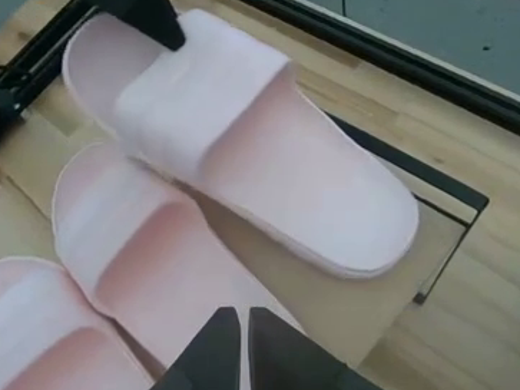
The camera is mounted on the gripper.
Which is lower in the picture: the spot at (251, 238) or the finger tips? the finger tips
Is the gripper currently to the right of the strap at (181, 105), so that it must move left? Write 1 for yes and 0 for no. 1
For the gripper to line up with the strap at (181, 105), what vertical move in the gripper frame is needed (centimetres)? up 3.4 centimetres
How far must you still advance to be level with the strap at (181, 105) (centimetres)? 19.3 centimetres
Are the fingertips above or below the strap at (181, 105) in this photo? below
